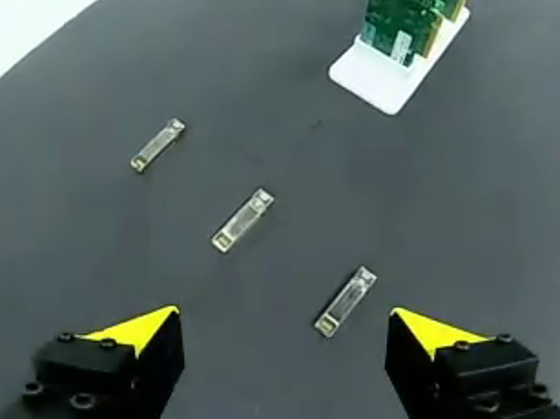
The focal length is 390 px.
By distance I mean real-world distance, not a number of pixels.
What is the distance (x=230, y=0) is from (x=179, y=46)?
0.094m

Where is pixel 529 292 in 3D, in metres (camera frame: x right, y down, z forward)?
(0.217, 0.078, 0.280)

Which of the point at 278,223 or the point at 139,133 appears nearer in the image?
the point at 278,223

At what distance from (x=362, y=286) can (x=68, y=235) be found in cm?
24.5

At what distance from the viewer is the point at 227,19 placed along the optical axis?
0.396 metres

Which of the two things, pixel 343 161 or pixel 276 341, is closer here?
pixel 276 341

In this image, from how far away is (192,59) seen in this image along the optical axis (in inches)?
14.59

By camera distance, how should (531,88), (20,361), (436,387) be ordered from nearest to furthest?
1. (436,387)
2. (20,361)
3. (531,88)

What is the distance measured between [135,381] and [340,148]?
28.4 cm

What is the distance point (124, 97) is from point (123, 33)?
0.336 ft

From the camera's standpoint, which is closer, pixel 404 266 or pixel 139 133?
pixel 404 266

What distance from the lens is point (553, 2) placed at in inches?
17.95

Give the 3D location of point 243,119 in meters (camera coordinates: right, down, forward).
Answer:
(-0.034, -0.082, 0.341)

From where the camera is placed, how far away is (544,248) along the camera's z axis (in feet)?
0.968

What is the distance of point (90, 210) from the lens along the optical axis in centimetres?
30.3

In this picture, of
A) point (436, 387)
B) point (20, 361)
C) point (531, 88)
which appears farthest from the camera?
point (531, 88)

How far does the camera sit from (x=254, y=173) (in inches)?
12.62

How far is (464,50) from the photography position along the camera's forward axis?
1.277 ft

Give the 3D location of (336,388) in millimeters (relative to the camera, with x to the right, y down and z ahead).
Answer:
(39, 131, 255)

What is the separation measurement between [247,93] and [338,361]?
25.0 centimetres

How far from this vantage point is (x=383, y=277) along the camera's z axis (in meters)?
0.288

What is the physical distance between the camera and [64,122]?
0.338 metres

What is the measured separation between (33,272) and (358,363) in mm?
274
